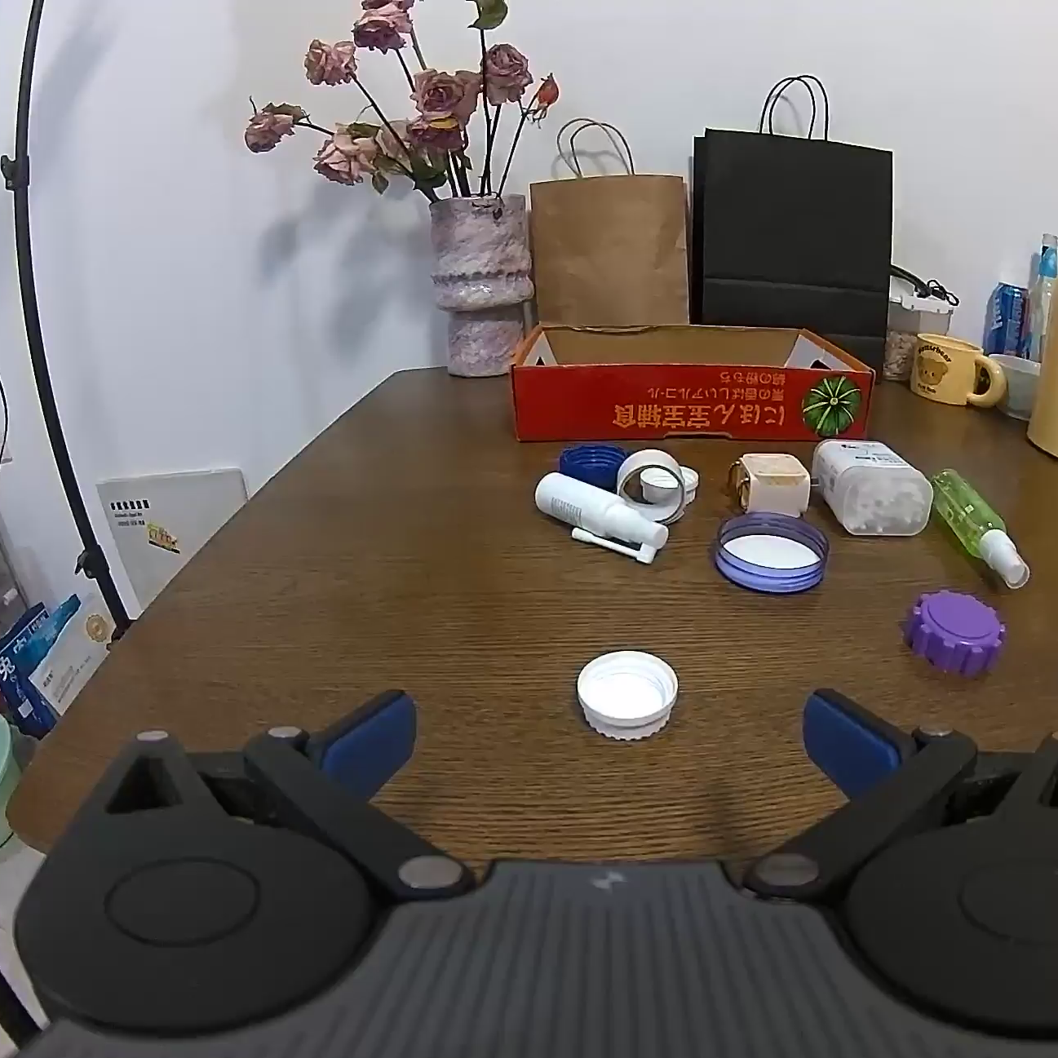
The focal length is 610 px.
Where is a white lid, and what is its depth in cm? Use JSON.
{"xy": [625, 690], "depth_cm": 24.4}
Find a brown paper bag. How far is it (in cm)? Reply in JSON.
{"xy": [607, 237], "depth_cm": 72.5}
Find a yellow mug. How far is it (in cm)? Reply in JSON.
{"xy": [947, 366], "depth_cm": 66.7}
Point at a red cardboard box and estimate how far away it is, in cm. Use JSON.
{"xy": [766, 384], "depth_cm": 51.3}
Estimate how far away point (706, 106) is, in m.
0.680
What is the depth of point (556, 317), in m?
0.786
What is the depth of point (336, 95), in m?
0.652
